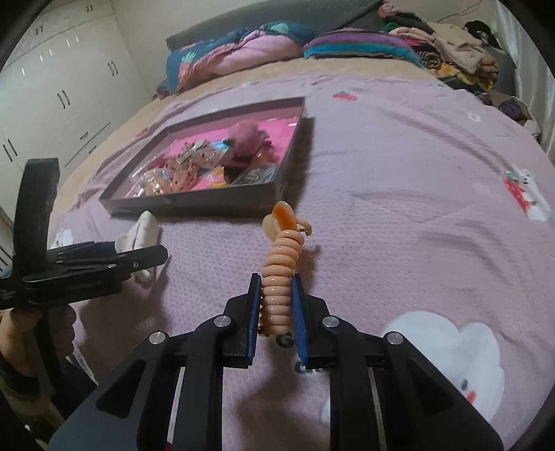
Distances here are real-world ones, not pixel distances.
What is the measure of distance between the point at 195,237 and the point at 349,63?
0.93 metres

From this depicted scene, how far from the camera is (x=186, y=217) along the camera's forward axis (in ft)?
0.72

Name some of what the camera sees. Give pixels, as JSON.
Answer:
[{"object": "peach spiral hair tie", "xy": [277, 288]}]

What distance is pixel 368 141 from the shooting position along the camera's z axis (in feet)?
0.75

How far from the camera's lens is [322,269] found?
145 mm

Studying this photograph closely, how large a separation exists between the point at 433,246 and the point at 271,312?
0.414 feet

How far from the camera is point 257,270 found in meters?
0.16

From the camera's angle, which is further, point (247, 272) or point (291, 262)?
point (247, 272)

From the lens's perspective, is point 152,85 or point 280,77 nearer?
point 280,77

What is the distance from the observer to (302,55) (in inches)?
38.16

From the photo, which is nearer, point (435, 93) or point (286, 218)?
point (286, 218)

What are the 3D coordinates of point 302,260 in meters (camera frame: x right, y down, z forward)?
(0.020, 0.024, 0.154)

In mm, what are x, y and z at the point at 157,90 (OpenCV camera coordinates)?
(-912, -1060, 1203)

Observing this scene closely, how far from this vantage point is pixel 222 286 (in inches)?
6.21

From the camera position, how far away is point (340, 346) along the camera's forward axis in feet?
0.20

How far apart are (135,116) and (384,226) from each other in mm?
1674

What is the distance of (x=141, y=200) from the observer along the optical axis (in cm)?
21.4

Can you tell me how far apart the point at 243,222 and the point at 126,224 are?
18.5 cm
